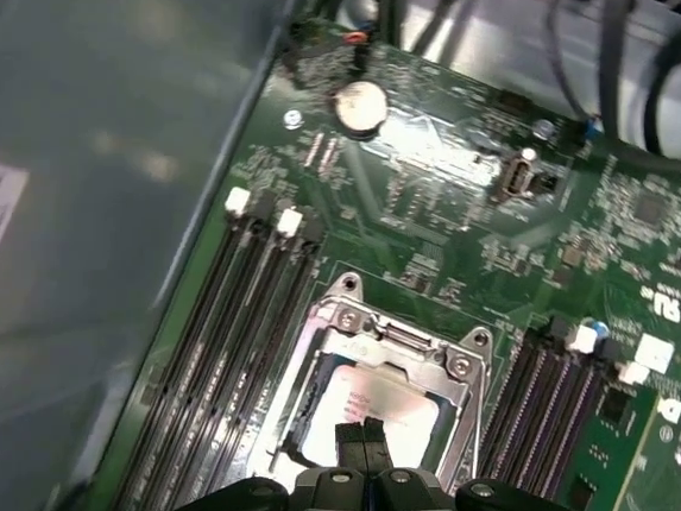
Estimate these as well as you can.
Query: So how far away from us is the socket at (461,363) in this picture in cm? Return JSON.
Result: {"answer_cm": 18.0}
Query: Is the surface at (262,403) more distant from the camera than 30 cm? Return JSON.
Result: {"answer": false}
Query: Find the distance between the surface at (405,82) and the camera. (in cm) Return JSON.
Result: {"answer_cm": 19.1}
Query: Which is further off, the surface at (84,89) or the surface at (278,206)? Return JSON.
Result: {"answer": "surface at (278,206)"}
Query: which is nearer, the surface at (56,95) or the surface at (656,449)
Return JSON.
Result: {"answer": "surface at (56,95)"}
